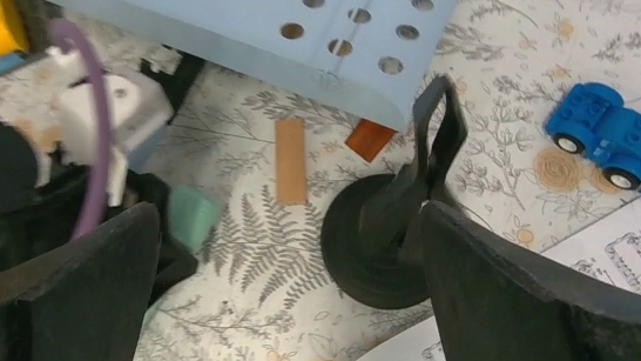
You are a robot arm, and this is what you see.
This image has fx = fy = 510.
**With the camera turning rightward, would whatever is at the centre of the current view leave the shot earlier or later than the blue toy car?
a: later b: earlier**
b

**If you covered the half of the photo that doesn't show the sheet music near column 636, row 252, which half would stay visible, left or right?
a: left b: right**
b

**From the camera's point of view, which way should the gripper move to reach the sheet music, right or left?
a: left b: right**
b

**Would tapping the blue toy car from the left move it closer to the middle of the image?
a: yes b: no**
b

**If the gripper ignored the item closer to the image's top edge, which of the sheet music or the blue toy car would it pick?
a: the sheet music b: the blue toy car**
a

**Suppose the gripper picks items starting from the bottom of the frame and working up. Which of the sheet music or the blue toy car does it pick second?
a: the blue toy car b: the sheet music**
a

